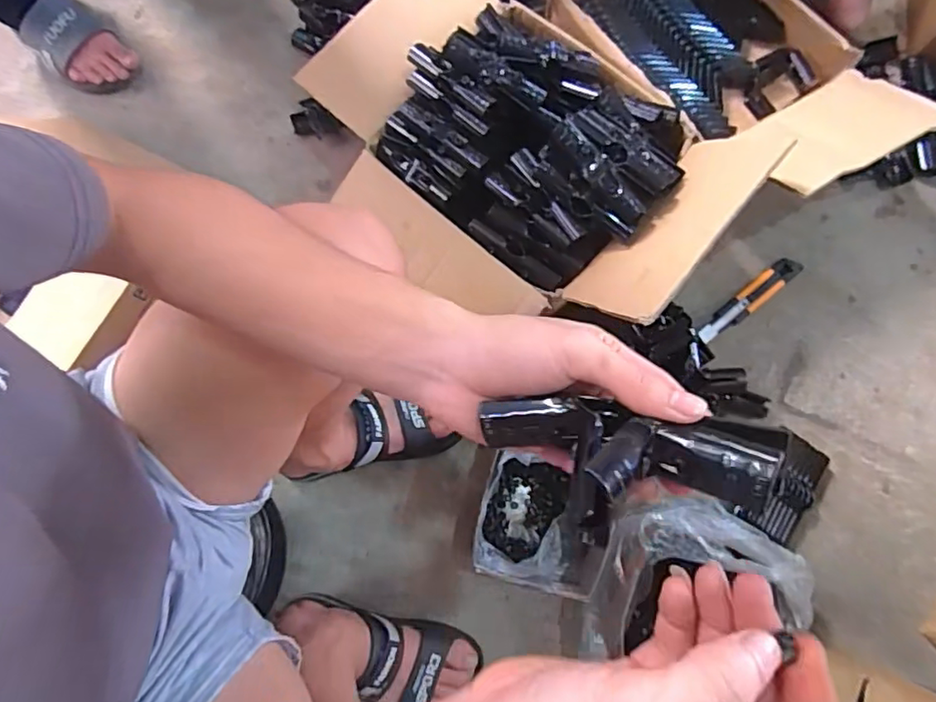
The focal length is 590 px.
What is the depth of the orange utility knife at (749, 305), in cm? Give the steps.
Edges: (701, 341), (794, 261)
Physical size across the line of sight ≈ 17.2 cm
Apparent size = √((794 − 701)² + (341 − 261)²) = 123 px
Depth = focal length × physical size / apparent size = 590 × 17.2 / 123 = 82.5 cm
